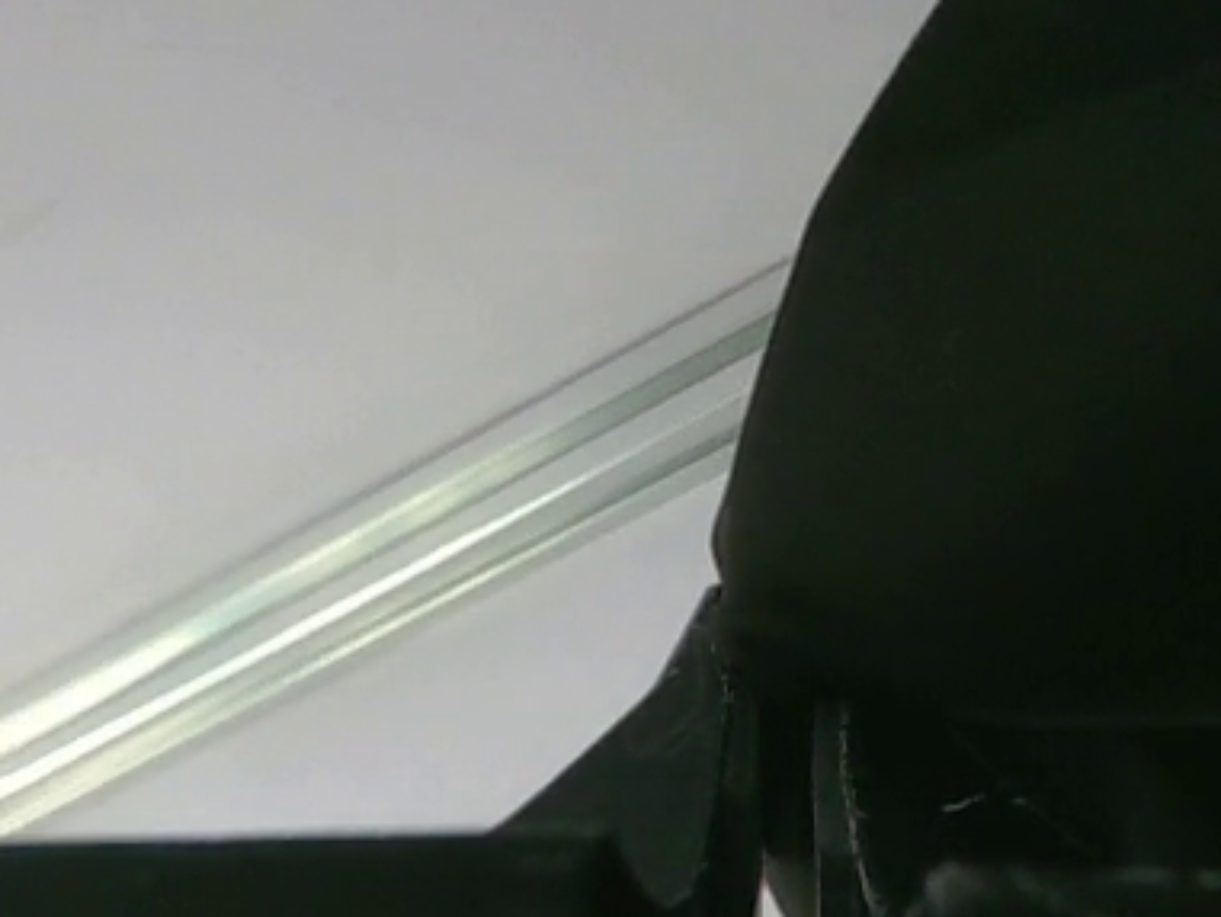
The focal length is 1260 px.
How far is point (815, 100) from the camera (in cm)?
27.4
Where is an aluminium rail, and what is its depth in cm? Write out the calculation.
Location: (322, 585)
Endpoints: (234, 565), (299, 683)
Span in pixels = sqrt((299 - 234)**2 + (683 - 565)**2) = 135 px
Actual span ~ 3.8 cm
Depth = focal length * actual span / span in pixels = 1260 * 3.8 / 135 = 35.5 cm
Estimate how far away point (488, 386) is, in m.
0.323
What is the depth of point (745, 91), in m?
0.266
